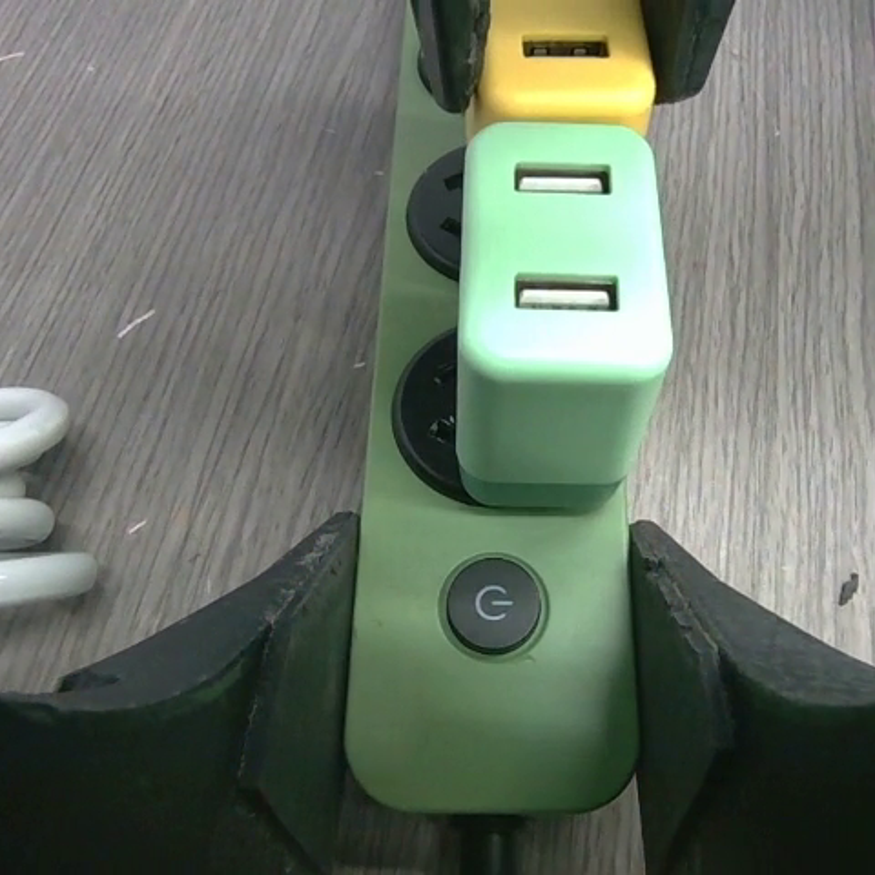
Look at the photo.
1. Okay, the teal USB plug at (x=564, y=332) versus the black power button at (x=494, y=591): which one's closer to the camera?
The teal USB plug.
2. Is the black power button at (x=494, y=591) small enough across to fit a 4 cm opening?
Yes.
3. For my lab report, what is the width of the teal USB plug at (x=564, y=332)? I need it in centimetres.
Approx. 2.5 cm.
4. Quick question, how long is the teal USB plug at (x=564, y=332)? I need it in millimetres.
Approx. 55 mm.
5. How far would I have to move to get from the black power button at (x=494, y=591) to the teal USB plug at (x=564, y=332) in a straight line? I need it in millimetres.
Approx. 49 mm.
